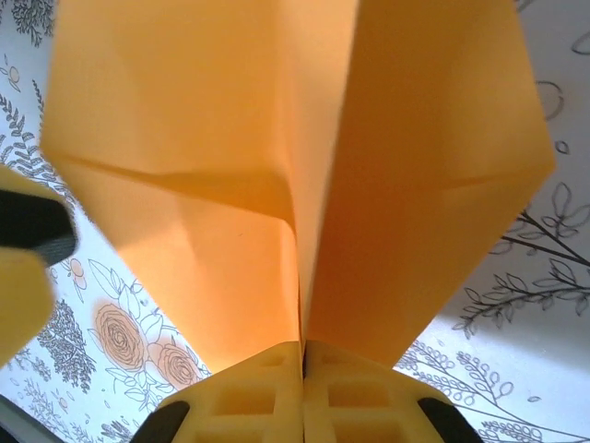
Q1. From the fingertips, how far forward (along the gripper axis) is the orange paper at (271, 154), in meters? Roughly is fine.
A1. 0.05 meters.

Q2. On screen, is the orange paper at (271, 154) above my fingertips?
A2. Yes.

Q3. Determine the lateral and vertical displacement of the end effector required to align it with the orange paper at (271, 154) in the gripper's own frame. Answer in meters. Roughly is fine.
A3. Left 0.01 meters, then up 0.04 meters.

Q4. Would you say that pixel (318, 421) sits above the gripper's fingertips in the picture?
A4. No.

